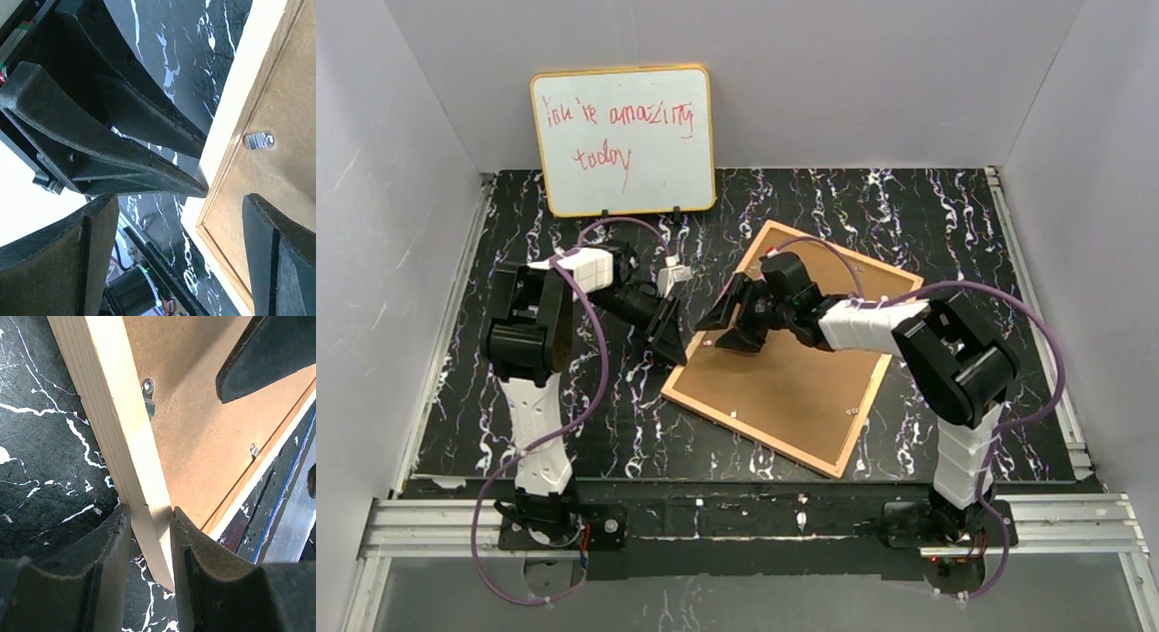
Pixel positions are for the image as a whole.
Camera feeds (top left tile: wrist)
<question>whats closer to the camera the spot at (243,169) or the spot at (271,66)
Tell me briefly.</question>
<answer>The spot at (271,66), by the look of it.</answer>
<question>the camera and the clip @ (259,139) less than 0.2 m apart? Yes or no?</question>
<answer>Yes</answer>
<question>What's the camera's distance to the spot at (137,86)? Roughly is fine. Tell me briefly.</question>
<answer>That's 0.19 m.</answer>
